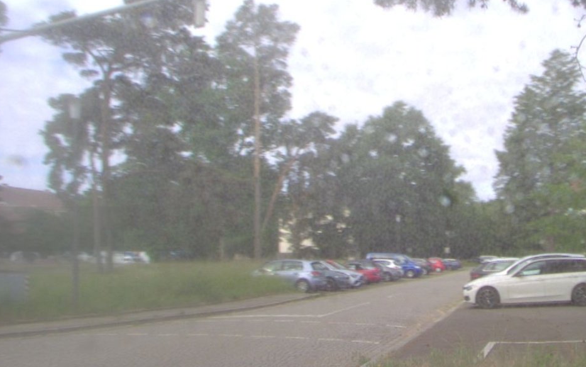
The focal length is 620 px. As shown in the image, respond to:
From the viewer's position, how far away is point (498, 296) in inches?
694

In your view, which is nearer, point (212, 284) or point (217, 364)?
point (217, 364)

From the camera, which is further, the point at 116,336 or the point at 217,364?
the point at 116,336

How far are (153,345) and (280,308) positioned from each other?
8.44 m

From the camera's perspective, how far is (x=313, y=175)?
7730 cm

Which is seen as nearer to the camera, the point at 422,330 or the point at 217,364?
the point at 217,364

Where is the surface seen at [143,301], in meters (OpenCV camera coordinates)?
(-4.20, 3.24, 18.23)

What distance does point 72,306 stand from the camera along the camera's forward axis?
16521 mm

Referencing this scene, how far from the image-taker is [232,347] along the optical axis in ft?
34.5

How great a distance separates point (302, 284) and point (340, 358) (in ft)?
59.7

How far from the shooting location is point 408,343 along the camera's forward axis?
10.7m

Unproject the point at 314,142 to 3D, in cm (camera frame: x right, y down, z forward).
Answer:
(288, -497, 8121)

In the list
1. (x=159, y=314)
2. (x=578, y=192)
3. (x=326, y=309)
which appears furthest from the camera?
(x=578, y=192)

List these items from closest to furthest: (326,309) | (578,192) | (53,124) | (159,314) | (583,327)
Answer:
1. (583,327)
2. (159,314)
3. (326,309)
4. (578,192)
5. (53,124)

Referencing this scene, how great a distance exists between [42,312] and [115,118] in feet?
55.3

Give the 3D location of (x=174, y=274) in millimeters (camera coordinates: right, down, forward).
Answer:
(-3832, 2903, 21023)

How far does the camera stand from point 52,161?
7828 cm

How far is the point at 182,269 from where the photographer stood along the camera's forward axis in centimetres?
2041

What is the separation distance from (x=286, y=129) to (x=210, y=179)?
1959 inches

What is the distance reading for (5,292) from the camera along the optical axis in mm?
15405

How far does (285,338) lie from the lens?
11.5 metres

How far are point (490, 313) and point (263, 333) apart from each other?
685 centimetres

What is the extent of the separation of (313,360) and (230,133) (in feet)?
229
